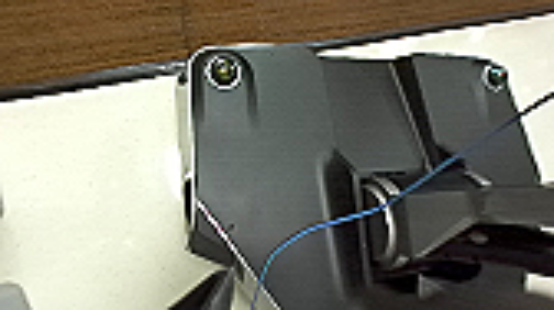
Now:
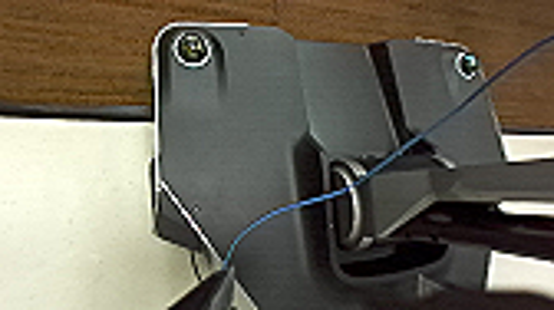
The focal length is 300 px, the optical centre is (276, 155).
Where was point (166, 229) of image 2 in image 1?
[198, 244]
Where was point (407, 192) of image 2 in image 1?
[443, 212]
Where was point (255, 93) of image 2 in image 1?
[284, 113]
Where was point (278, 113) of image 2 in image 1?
[307, 131]
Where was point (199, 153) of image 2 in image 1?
[232, 172]
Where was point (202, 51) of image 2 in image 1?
[233, 73]
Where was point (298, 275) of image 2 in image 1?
[331, 293]
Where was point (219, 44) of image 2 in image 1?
[249, 66]
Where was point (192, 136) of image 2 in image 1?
[226, 156]
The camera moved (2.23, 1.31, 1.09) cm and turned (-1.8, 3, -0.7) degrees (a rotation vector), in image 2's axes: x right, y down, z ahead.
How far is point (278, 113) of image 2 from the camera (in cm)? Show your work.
Match in image 1: (307, 131)
Lens distortion: small
Without the rotation = (307, 131) rotated by (1.8, -3, 0.7) degrees = (292, 122)
Shift in x = 292 - 278 = 14 px
Pixels from centre = 292 - 276 = 16 px
Depth = (focal length × move right - pixels from centre × move ahead) / shift = (300 × 2.23 - 16 × 1.09) / 14 = (669 - 17.44) / 14 = 651.56 / 14 = 46.5 cm
